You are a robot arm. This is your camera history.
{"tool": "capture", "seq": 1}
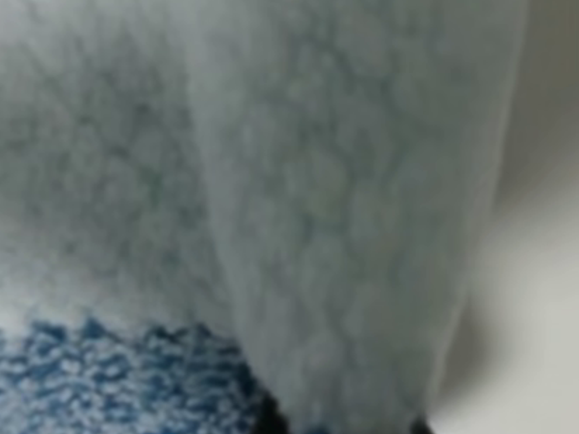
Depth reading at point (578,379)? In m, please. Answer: 0.152 meters
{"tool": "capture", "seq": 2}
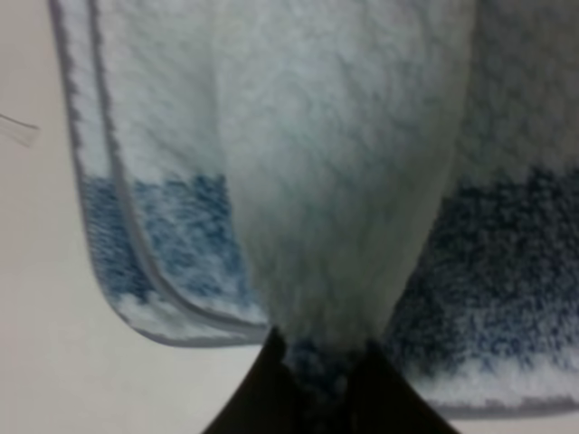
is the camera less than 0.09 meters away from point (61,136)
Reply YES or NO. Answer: NO
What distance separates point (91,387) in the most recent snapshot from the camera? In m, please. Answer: 0.215 meters
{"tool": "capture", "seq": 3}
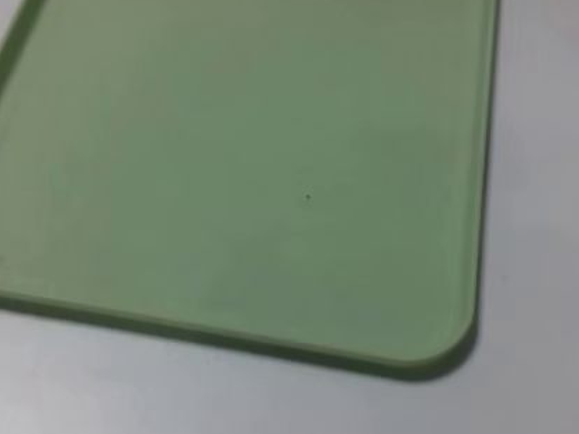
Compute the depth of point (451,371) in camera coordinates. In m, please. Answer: 0.387 meters
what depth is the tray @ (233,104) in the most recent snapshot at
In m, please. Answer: 0.471 meters
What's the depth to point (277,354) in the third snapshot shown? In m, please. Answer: 0.388 meters
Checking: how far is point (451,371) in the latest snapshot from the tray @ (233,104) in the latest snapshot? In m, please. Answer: 0.188 meters
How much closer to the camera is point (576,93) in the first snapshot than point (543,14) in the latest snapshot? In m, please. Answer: 0.390 meters
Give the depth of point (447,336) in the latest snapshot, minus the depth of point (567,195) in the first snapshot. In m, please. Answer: 0.253 meters
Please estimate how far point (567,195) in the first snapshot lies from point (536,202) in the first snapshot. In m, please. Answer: 0.005 meters
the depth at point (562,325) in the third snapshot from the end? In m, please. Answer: 0.148 meters
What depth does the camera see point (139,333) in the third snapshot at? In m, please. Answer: 0.391 meters
